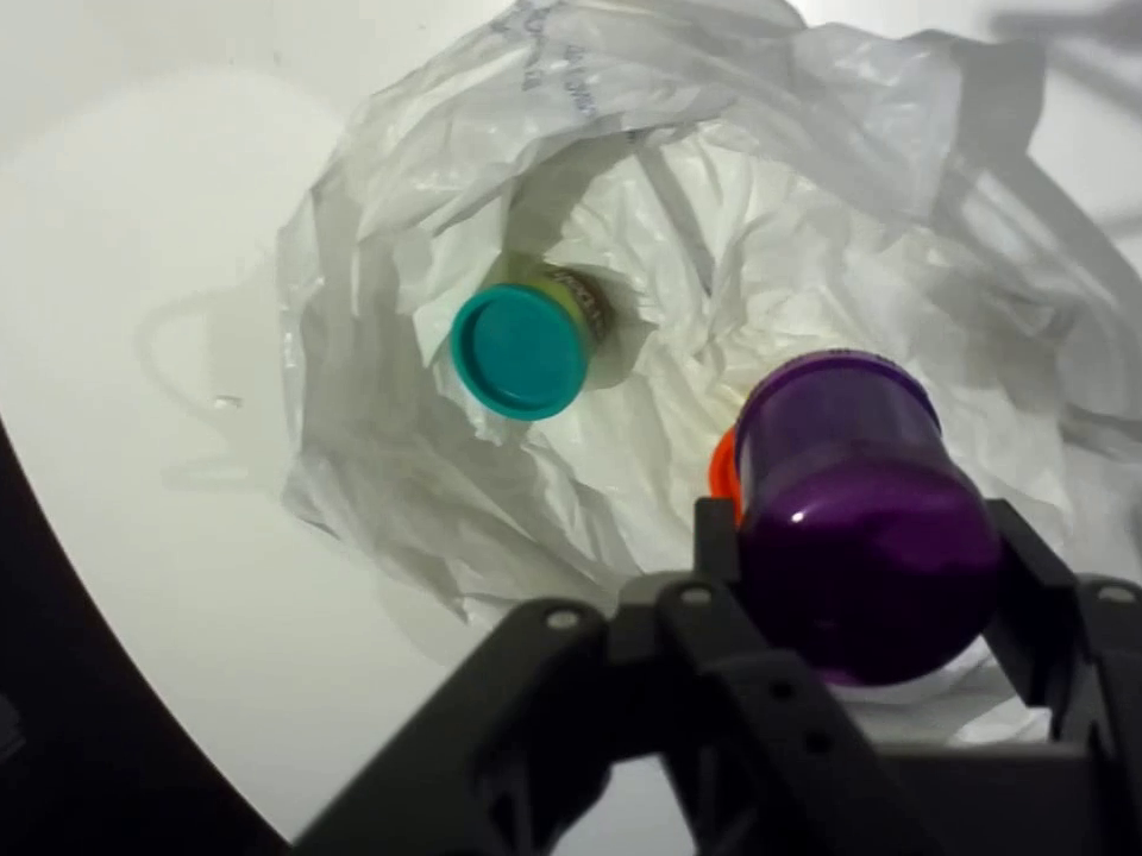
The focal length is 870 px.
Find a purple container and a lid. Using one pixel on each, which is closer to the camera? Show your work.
Purple container: at (868, 542), depth ≈ 13.3 cm
Lid: at (515, 340), depth ≈ 31.3 cm
Compare the depths: 13.3 < 31.3
Closer: purple container
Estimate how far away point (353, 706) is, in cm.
51.2
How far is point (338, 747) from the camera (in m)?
0.532
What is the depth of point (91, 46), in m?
0.360
